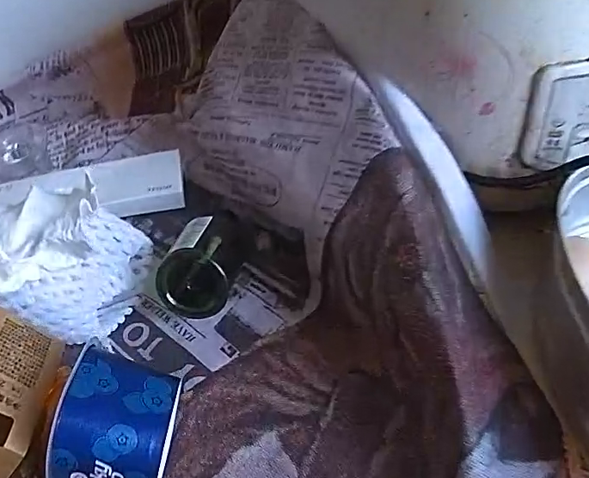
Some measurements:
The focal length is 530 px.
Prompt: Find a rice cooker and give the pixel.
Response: (x=466, y=30)

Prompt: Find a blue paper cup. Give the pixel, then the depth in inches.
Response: (x=113, y=438), 6.9 inches

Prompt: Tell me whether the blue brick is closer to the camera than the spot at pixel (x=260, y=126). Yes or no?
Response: No blue brick visible

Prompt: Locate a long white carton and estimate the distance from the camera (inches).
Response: (x=122, y=189), 13.9 inches

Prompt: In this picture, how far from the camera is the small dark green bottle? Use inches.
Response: 10.5 inches

